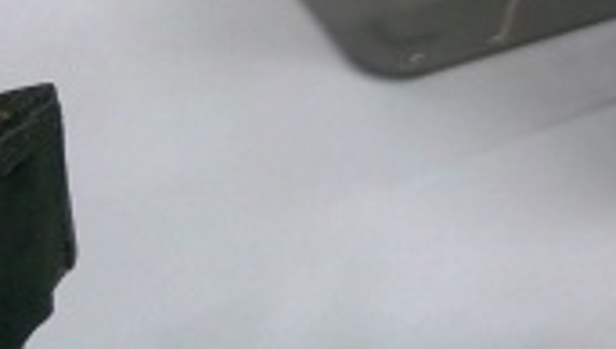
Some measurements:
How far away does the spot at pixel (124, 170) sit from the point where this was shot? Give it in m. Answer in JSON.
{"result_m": 0.258}
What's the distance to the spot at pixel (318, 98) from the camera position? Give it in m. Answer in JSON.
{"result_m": 0.283}
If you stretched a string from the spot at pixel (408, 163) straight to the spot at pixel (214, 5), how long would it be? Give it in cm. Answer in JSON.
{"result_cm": 11.4}
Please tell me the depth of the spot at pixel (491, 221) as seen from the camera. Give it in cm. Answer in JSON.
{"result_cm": 24.5}
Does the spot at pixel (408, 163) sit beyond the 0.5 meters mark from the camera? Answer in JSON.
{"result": false}
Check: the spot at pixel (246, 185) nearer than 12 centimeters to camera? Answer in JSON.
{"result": false}
